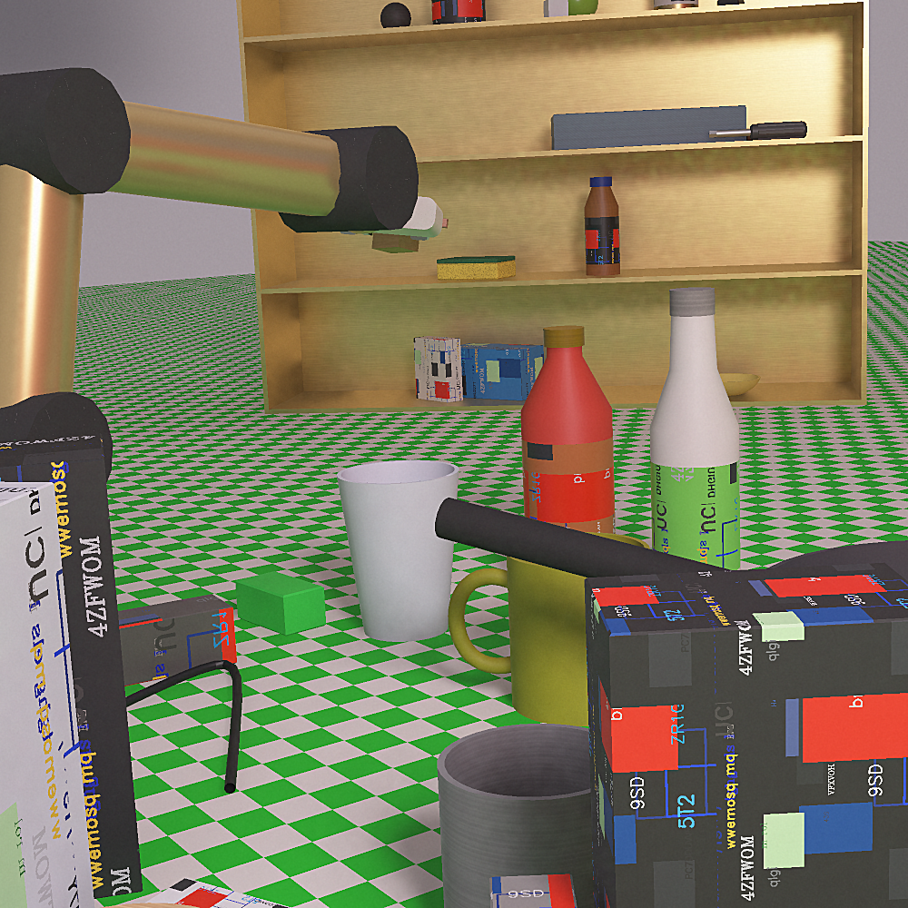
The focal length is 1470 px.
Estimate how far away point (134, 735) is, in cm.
85.4
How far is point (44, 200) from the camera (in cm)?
100.2
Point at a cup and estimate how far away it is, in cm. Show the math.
Position in the image: (399, 546)
Opposite edges: (398, 460), (398, 641)
Apparent span = 641 - 460 = 181 px
True span ≈ 13.3 cm
Depth = focal length × true span / apparent span = 1470 × 13.3 / 181 = 108.0 cm
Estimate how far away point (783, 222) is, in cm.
205.6
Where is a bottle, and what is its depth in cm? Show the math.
Position in the image: (695, 443)
Opposite edges: (650, 428), (738, 428)
Apparent span = 738 - 650 = 88 px
True span ≈ 5.8 cm
Depth = focal length × true span / apparent span = 1470 × 5.8 / 88 = 96.9 cm
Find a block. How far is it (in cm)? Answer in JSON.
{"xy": [281, 603], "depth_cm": 102.8}
